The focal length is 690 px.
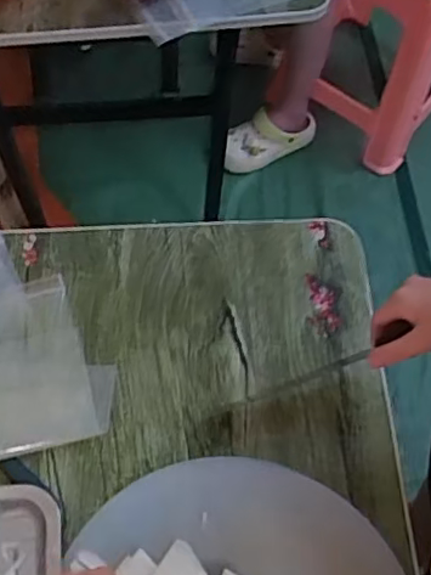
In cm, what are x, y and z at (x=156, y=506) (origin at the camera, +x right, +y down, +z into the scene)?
(-5.9, 21.5, 66.5)

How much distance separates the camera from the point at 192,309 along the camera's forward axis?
2.534 feet

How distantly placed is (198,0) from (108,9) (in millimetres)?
123

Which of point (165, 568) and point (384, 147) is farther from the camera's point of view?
point (384, 147)

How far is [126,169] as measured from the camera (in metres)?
1.633

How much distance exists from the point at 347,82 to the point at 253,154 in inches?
21.67

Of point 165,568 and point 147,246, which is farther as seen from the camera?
point 147,246

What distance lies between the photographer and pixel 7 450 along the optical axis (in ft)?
2.194

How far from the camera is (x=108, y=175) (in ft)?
5.322

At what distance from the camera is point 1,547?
2.114 ft

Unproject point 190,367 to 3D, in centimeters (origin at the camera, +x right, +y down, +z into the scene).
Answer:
(-2.9, 8.8, 74.6)

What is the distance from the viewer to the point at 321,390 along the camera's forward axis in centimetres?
74.2

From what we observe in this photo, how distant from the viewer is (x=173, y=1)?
95.0cm

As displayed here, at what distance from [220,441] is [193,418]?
3.7 cm

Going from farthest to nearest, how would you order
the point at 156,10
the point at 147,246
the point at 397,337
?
the point at 156,10 → the point at 147,246 → the point at 397,337

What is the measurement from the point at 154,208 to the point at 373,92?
0.828 metres

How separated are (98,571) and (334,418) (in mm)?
298

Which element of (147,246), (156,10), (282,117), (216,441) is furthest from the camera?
(282,117)

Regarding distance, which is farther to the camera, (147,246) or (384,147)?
(384,147)

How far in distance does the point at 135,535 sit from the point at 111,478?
6.4cm

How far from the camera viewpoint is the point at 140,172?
1655mm

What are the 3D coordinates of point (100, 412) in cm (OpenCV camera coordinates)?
(-11.9, 12.9, 69.5)

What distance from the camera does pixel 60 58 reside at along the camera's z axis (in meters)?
1.101
